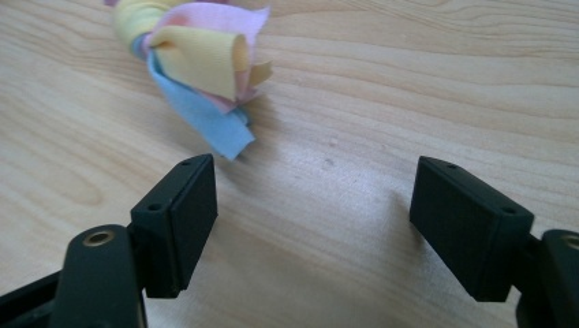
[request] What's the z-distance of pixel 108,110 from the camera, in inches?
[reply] about 5.0 inches
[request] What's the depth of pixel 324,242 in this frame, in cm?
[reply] about 10.3 centimeters
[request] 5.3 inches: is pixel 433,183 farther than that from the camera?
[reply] no
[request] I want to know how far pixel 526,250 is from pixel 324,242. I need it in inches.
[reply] about 2.2 inches
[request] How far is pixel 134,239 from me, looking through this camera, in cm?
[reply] about 6.4 centimeters
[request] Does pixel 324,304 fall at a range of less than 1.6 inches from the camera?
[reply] no
